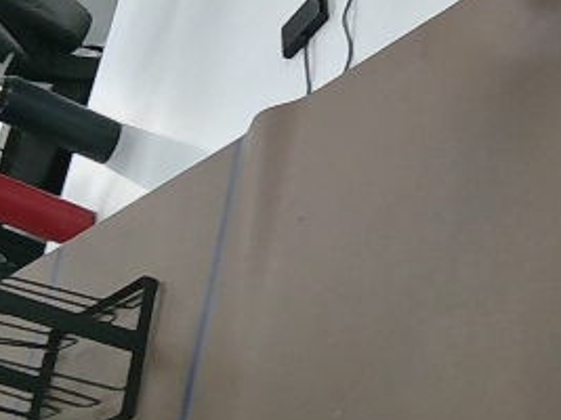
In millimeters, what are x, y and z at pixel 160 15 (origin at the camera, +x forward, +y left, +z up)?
(1533, 190, 308)

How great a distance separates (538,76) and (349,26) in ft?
1.522

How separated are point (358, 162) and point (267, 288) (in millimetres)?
119

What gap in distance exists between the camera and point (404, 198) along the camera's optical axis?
2.026 feet

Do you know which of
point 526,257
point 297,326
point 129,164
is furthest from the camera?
point 129,164

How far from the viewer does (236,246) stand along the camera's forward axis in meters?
0.788

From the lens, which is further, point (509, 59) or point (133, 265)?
point (133, 265)

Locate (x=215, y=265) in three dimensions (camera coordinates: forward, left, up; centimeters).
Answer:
(80.4, 5.4, -4.6)

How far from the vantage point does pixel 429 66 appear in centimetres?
64.7

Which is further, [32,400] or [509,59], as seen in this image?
[32,400]

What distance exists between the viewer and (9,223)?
4.504 feet

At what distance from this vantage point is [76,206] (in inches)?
55.70

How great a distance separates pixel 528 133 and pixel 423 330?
126 millimetres

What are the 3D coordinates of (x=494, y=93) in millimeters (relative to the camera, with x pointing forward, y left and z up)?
(578, -127, 69)

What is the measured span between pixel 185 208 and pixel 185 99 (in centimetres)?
43.2

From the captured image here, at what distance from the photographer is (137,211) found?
3.286 ft

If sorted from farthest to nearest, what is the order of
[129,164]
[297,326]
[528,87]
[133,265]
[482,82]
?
[129,164] > [133,265] > [297,326] > [482,82] > [528,87]

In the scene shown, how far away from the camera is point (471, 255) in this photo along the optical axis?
0.544m

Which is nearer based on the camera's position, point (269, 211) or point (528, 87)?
point (528, 87)

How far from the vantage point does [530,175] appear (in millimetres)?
528

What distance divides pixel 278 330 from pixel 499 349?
217 mm

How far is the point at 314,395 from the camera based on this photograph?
620 mm

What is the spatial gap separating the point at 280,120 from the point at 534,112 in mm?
293
